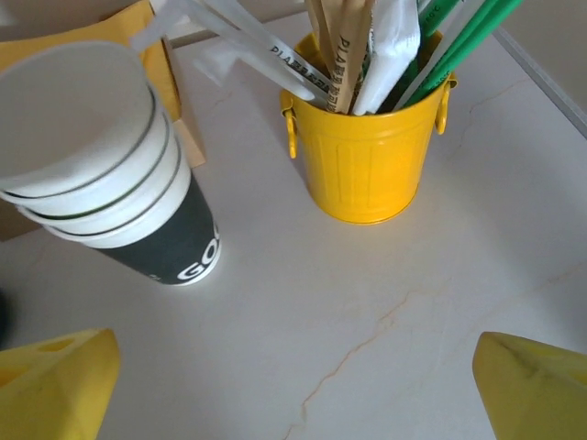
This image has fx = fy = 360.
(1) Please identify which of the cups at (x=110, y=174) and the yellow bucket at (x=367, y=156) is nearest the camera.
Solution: That would be the cups.
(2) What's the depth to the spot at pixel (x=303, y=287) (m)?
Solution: Estimated at 0.265 m.
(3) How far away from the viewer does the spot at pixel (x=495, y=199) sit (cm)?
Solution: 27.7 cm.
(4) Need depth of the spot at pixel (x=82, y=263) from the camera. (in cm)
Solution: Roughly 30.4 cm.
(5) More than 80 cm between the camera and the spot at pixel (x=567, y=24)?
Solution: No.
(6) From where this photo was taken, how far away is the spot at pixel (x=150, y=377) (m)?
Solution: Approximately 0.249 m.
